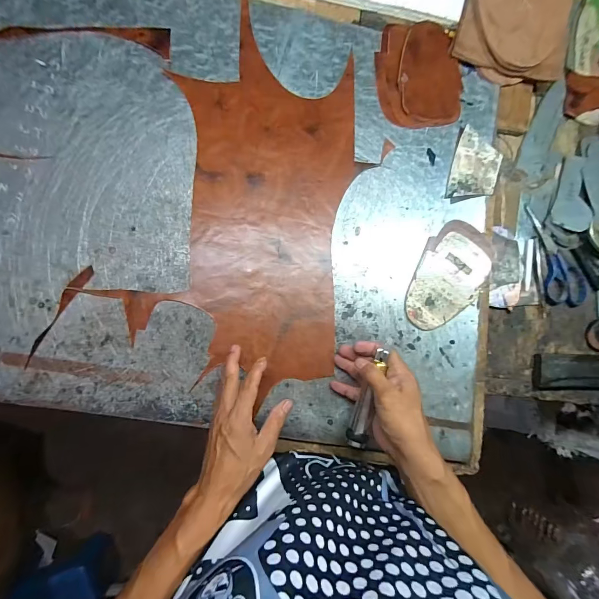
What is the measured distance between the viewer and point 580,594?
115.3 cm

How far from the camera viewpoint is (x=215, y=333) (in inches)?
18.10

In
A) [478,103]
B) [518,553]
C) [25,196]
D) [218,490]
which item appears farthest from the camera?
[518,553]

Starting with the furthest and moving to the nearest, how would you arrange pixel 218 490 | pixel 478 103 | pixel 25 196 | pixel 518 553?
pixel 518 553
pixel 478 103
pixel 25 196
pixel 218 490

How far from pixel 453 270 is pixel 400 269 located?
0.08 meters

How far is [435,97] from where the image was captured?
524 millimetres

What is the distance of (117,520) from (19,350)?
1361 mm

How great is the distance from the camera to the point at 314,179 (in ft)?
1.61

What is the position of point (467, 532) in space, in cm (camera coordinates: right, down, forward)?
(16.7, 23.2, 33.9)

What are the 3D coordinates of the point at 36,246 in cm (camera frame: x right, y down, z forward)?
(-34.8, -7.1, 44.0)

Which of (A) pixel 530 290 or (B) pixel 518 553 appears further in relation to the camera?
(B) pixel 518 553

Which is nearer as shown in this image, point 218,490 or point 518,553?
point 218,490

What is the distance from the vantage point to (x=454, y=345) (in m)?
0.49

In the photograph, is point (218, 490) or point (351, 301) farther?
point (351, 301)

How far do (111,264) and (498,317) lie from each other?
0.58 meters

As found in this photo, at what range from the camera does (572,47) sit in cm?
59.0

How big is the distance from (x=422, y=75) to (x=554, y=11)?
22.4cm

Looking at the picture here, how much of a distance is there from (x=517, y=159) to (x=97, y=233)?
2.192ft

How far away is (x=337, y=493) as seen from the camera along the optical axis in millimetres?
330

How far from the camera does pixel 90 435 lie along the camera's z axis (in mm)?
1379

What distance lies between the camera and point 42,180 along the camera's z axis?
448mm

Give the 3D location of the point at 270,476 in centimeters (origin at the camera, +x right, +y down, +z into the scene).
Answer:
(-3.5, 21.3, 40.6)

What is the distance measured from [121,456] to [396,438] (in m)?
1.49
